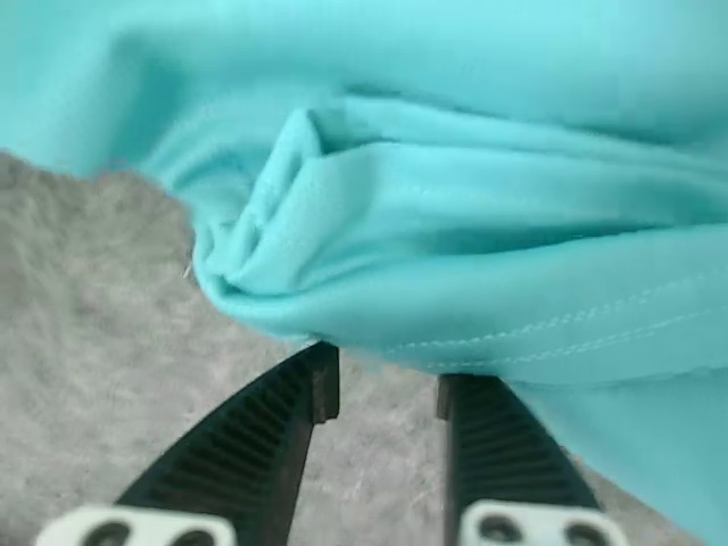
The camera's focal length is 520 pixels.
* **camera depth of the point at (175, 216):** 12.0 cm
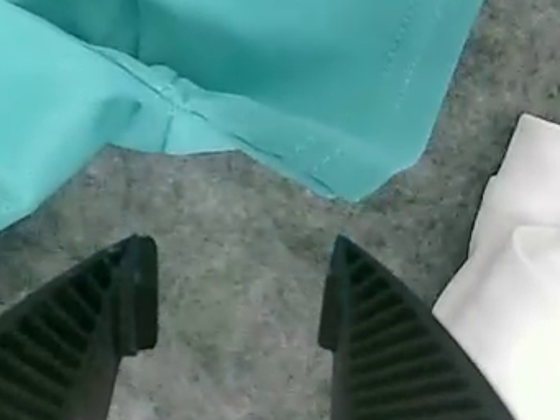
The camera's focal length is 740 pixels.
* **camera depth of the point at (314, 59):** 19.9 cm
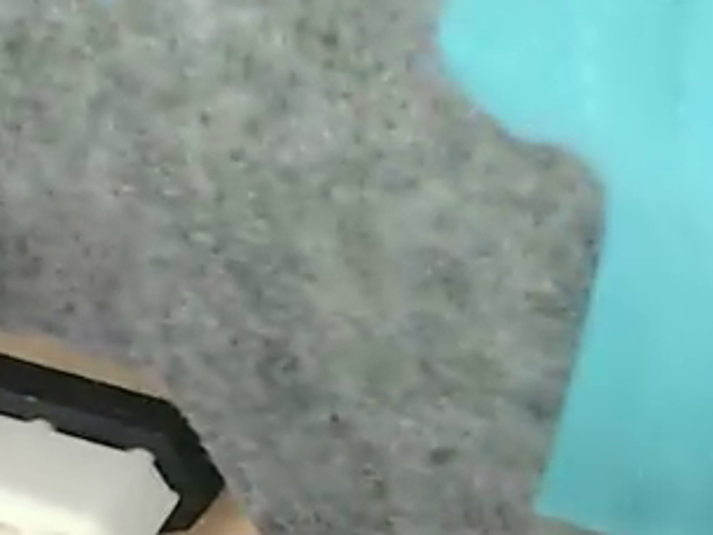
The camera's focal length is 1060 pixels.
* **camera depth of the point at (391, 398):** 13.4 cm
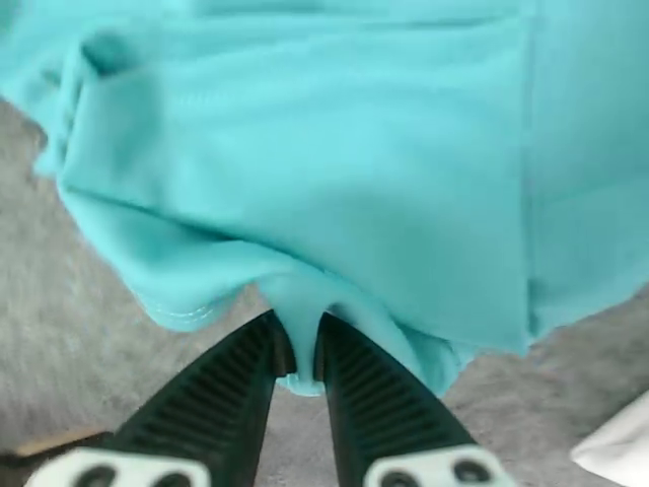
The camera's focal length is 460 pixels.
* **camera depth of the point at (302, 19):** 11.8 cm
